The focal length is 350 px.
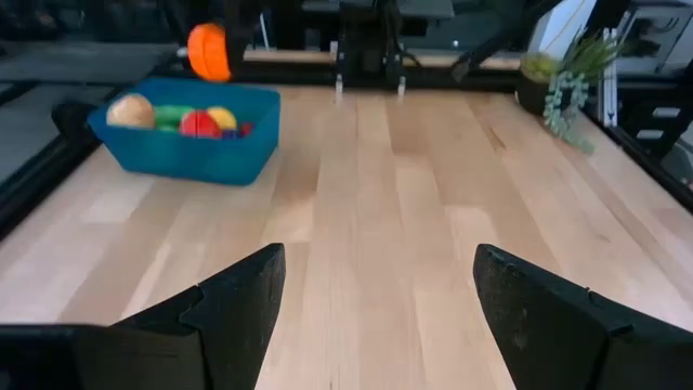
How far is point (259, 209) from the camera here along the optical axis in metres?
0.370

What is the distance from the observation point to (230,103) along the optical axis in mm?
453

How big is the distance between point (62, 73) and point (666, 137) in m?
3.311

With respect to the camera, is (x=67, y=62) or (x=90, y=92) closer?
(x=90, y=92)

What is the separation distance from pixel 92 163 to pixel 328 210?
0.299 m

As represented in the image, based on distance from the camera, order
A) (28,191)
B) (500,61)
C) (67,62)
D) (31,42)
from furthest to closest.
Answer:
(31,42) → (67,62) → (500,61) → (28,191)

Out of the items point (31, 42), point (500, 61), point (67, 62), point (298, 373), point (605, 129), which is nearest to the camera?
point (298, 373)

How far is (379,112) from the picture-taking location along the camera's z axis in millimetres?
545

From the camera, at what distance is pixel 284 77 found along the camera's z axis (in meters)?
0.604

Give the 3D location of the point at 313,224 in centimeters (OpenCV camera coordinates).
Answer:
(-3.7, 2.6, 35.5)

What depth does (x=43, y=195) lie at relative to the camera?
1.208 feet

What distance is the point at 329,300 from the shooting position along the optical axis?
11.34 inches

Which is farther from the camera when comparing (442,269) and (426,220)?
(426,220)

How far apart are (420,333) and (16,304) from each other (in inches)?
12.53

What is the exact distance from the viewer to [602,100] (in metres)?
0.538

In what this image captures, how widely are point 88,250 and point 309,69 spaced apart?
44.5 centimetres

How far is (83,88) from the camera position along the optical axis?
2.309 metres

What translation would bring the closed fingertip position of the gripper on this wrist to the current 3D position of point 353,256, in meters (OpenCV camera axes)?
(-0.007, 0.034, 0.216)

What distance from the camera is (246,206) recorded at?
37.2 cm

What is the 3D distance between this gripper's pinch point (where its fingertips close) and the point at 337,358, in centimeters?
17.3

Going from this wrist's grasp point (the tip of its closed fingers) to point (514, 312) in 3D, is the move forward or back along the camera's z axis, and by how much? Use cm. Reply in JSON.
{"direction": "back", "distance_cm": 2.6}

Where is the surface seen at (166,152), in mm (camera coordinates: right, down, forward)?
(-197, -50, 374)

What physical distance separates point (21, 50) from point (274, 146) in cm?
359.7

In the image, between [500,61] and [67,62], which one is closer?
[500,61]

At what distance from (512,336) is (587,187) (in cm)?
41.6

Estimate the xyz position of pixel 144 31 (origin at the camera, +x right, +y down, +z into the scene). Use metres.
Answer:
(-1.752, -1.423, 2.965)

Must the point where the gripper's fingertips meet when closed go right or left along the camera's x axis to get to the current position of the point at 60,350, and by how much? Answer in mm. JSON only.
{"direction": "left", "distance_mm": 40}
